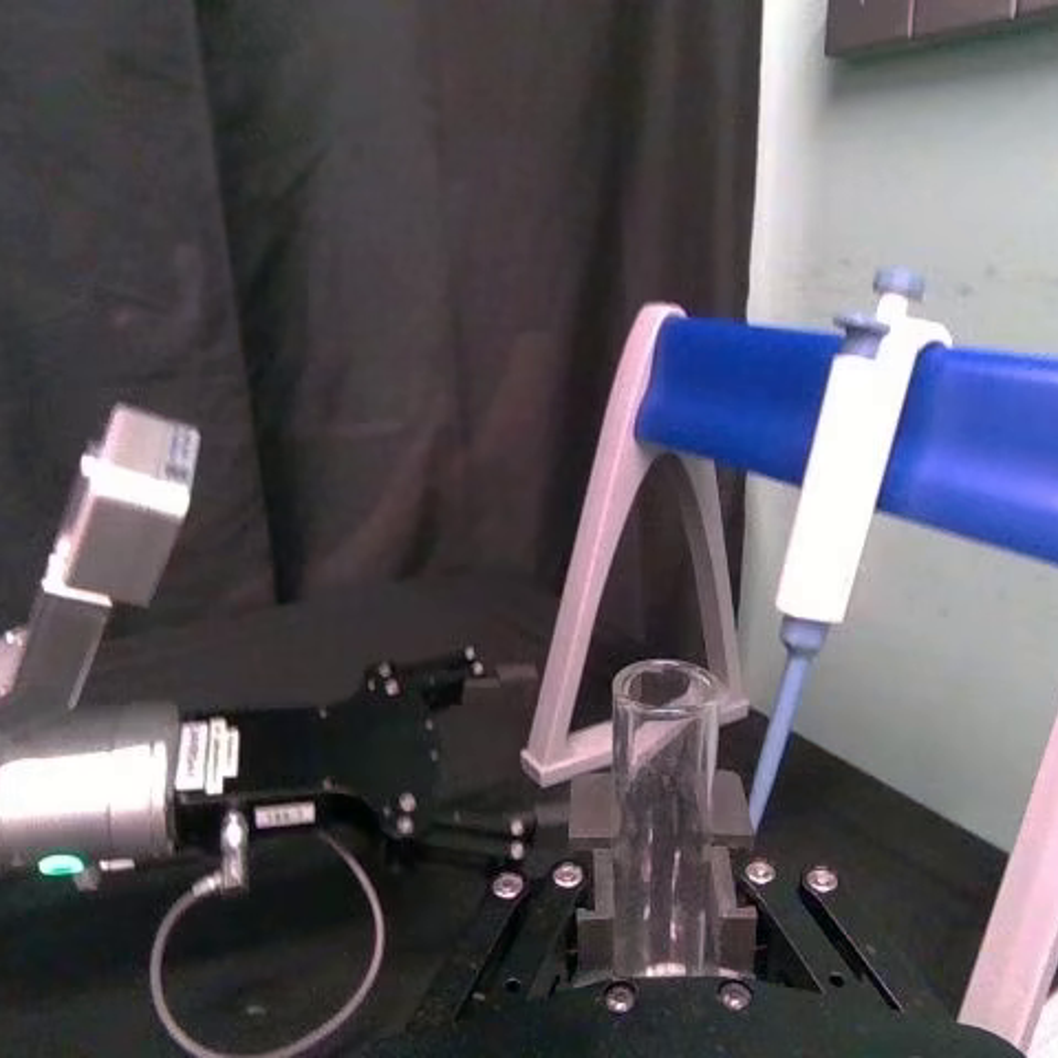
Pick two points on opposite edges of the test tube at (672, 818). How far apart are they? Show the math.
Physical size ≈ 1.5 cm
Opposite edges: (620, 818), (710, 818)
Apparent size = 710 - 620 = 90 px
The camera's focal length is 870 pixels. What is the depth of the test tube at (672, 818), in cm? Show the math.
Depth = focal length * physical size / apparent size = 870 * 1.5 / 90 = 14.5 cm
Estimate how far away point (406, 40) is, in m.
0.68
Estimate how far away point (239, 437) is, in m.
0.70
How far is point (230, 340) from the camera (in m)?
0.67
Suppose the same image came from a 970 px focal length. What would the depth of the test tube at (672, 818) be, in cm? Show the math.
Depth = focal length * physical size / apparent size = 970 * 1.5 / 90 = 16.2 cm
